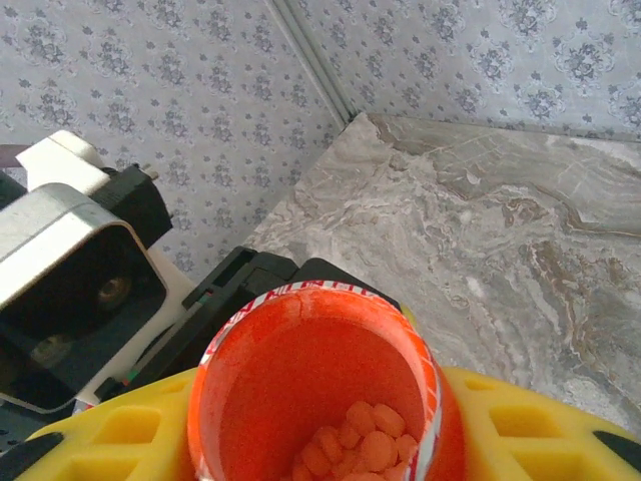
What is the depth value of point [406, 344] in millimeters?
Around 72 millimetres.
How far away does point [365, 151] sit from the point where this was shot in millimeters?
Around 737 millimetres.
i need the depth for point [369, 366]
In millimeters, please.
Around 92 millimetres.
What's the length of the vector from point [157, 94] to point [365, 151] in millimeters?
Around 374 millimetres.
I'd like the distance from the camera to point [162, 106]. In millimeters, please.
Around 660 millimetres.
Depth estimate for point [368, 249], please. In millimeters, please.
Around 586 millimetres.
Quick one: depth of point [560, 353] in millimeters?
Around 376 millimetres.
What's the distance from my viewpoint to point [157, 94] in millimeters?
Around 650 millimetres.
